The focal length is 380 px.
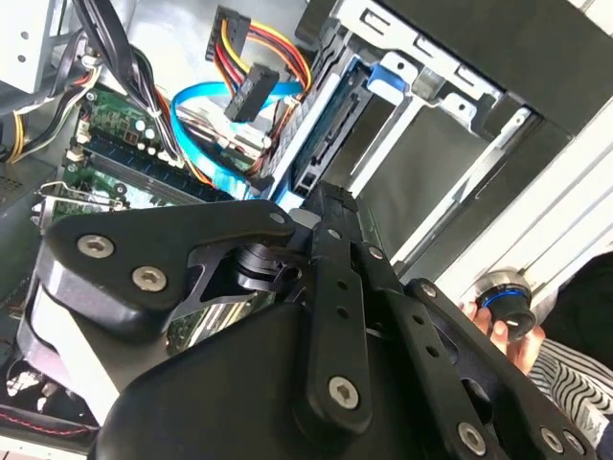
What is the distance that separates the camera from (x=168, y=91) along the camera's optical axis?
32.3 cm

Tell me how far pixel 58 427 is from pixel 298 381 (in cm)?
34.5

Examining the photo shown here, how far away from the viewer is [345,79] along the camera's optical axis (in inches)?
7.27

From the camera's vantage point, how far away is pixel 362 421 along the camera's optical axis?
0.06 meters

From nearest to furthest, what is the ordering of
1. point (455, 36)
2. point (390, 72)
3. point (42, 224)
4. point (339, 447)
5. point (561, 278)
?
point (339, 447) → point (455, 36) → point (390, 72) → point (42, 224) → point (561, 278)

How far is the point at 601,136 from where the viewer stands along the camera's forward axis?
1.154 feet

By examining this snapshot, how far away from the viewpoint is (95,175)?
343 millimetres

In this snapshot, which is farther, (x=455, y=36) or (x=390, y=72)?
(x=390, y=72)

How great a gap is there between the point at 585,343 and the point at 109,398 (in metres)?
0.81

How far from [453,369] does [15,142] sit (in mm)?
355

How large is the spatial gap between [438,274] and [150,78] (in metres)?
0.22

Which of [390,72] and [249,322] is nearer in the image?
[249,322]

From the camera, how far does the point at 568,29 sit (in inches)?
5.77

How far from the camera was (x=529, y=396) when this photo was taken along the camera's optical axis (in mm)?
89

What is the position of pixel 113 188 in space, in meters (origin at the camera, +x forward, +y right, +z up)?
(0.350, -0.177, 0.037)

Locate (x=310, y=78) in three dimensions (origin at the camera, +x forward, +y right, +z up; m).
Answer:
(0.229, 0.004, 0.090)

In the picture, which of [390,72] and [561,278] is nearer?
[390,72]

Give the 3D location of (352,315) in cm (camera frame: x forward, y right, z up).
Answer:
(8.3, 1.1, -1.9)

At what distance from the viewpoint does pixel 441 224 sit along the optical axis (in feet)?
0.65

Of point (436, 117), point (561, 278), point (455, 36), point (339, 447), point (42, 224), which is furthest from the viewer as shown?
point (561, 278)

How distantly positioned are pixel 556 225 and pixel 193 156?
39.9 cm

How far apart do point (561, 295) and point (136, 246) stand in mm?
840

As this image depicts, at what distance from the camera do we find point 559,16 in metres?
0.14
